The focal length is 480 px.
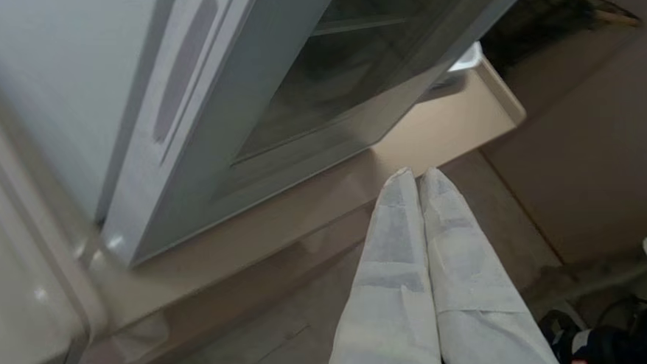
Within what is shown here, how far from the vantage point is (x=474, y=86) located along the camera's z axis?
96.8 centimetres

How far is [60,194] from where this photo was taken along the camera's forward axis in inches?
17.11

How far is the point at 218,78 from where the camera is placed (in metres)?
0.243

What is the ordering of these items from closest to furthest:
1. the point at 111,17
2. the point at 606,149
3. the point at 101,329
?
the point at 111,17
the point at 101,329
the point at 606,149

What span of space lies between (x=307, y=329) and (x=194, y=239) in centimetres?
110.0

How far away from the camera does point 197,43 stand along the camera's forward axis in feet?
0.794

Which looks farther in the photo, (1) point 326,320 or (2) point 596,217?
(2) point 596,217

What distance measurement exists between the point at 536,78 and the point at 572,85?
0.183 metres

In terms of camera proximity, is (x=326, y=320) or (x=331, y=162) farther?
(x=326, y=320)

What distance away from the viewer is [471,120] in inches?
35.38

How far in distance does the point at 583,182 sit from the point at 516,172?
0.366m

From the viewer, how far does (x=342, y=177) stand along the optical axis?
64.0 centimetres

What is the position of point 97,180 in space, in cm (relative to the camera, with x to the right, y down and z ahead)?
(-16.7, 0.0, 37.7)

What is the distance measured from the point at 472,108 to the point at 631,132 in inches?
65.61

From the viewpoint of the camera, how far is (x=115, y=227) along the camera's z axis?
409 millimetres

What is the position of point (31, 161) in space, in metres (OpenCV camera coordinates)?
(-0.248, -0.017, 0.439)

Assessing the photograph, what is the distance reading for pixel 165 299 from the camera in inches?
17.55

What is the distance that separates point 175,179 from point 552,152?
2462 millimetres

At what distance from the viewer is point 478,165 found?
261.0 cm

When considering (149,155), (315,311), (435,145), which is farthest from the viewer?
(315,311)

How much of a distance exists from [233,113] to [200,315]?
0.743 metres

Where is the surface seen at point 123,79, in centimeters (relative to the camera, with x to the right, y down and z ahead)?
(-11.4, -5.8, 29.3)

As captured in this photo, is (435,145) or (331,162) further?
(435,145)
